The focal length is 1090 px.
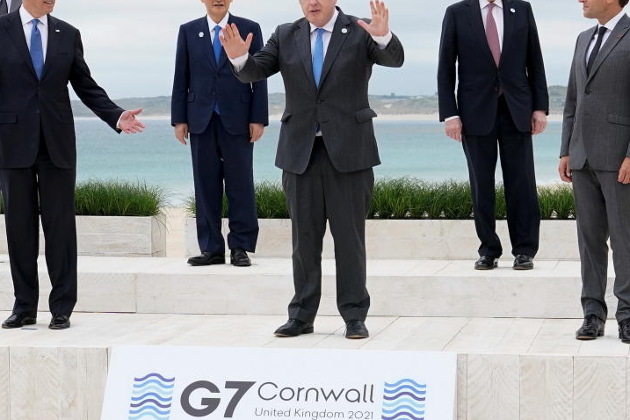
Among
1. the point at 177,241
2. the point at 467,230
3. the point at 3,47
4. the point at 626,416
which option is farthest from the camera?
the point at 177,241

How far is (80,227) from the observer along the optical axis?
6.74 metres

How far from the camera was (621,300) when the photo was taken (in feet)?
14.8

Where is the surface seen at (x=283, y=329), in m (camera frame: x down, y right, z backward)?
(0.52, -0.14, -4.74)

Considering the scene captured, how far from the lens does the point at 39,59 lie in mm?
4976

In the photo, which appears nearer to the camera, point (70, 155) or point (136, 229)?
point (70, 155)

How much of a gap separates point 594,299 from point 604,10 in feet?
3.94

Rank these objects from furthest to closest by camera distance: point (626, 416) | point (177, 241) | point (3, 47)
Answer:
point (177, 241)
point (3, 47)
point (626, 416)

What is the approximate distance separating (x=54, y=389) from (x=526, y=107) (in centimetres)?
279

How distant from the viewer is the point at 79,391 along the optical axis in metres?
4.40

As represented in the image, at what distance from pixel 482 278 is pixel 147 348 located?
1848mm

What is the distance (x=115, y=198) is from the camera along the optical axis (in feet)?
22.9

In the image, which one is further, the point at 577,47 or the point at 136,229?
the point at 136,229

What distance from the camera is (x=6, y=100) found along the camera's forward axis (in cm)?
495

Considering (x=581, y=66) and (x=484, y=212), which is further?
(x=484, y=212)

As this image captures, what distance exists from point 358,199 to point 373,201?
78.7 inches

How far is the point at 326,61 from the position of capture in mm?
4590

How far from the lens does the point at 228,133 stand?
19.7 feet

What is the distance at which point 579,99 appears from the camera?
4.57 m

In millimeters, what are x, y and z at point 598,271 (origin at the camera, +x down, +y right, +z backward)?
(256, 1191, -4604)

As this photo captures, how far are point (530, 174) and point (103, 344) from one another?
247 cm

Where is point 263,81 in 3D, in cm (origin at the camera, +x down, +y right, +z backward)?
(-70, -28, -590)

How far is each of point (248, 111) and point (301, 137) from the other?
1.46m
